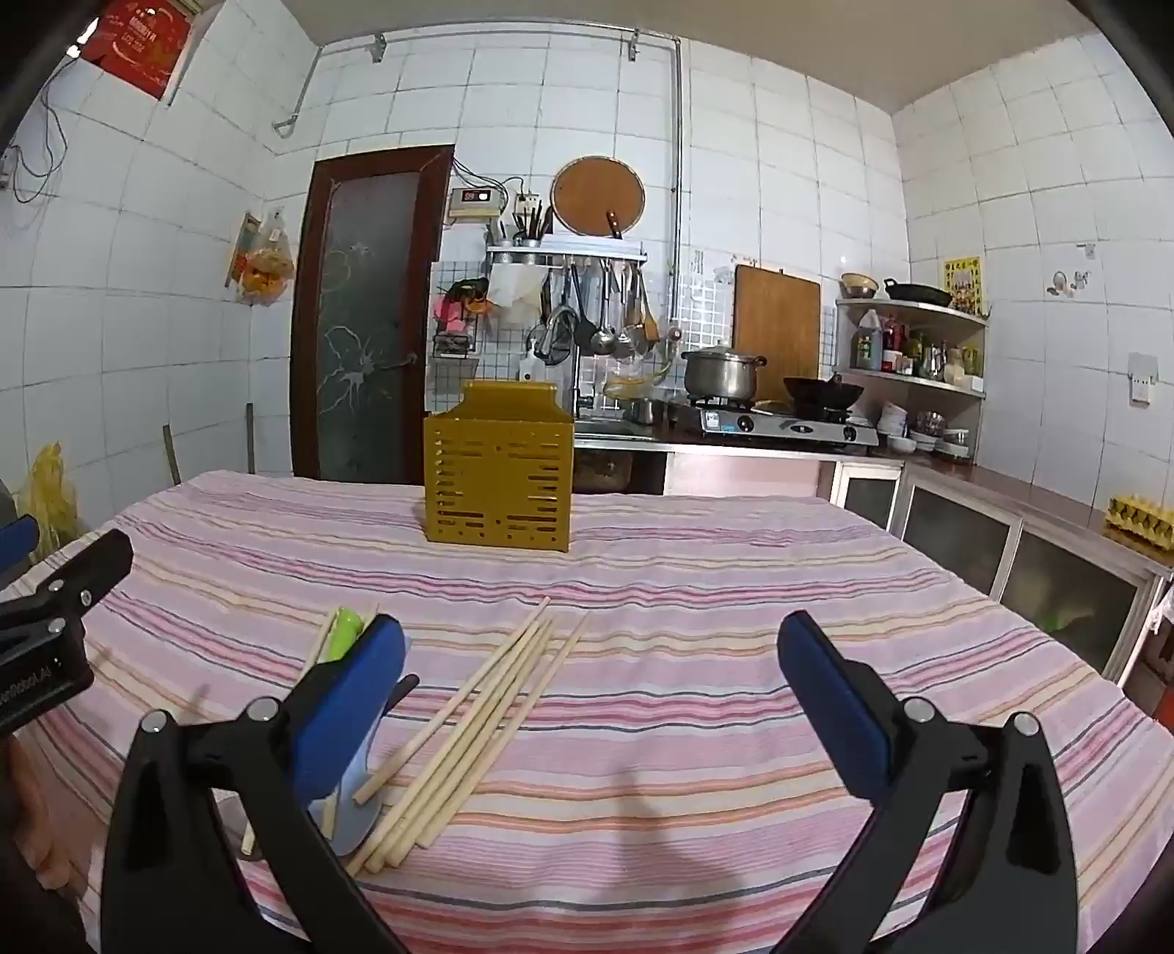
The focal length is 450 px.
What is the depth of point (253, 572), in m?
0.327
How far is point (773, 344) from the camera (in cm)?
174.6
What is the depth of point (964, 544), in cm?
106.4
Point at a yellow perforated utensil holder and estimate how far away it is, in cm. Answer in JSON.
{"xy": [499, 455], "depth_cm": 43.9}
